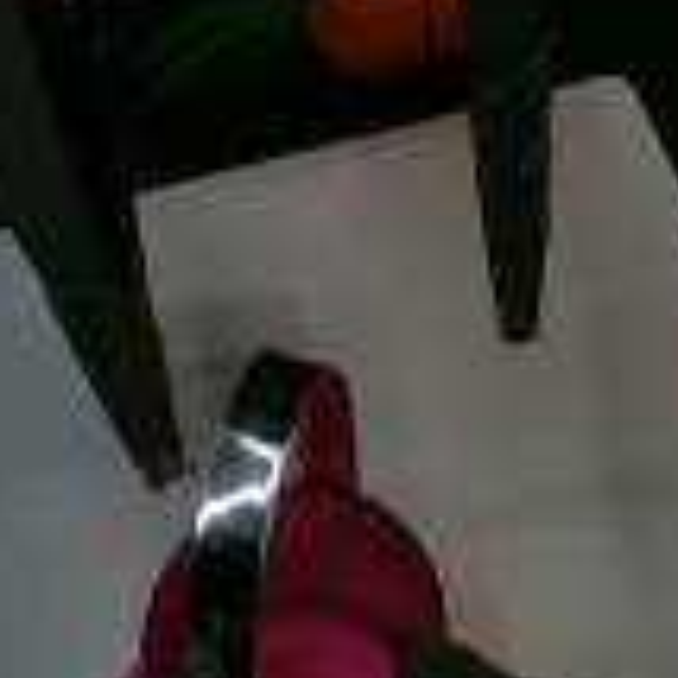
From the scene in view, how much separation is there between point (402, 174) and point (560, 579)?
0.395ft

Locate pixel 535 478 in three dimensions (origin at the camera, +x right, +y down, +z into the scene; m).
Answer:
(0.047, 0.025, 0.239)

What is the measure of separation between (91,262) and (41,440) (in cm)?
9.8

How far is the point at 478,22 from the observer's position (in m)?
0.170

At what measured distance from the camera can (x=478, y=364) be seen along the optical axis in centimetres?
26.1

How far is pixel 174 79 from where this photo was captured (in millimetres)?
331

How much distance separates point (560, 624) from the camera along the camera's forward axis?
0.215m

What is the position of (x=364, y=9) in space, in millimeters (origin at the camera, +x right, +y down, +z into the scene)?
(7, -75, 317)

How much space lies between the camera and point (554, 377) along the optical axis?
0.256m

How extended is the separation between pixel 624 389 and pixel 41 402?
154 millimetres

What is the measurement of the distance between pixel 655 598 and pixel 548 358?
0.060m

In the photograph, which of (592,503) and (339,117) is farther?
(339,117)

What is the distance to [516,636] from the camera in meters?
0.214

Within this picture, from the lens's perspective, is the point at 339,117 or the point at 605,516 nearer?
the point at 605,516

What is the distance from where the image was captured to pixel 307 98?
1.104 ft

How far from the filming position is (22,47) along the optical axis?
0.169m

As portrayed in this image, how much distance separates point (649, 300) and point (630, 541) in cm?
6.1

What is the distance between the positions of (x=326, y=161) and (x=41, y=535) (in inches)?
5.04

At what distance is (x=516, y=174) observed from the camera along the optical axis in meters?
0.173

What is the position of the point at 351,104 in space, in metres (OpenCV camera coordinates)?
(0.004, -0.056, 0.333)
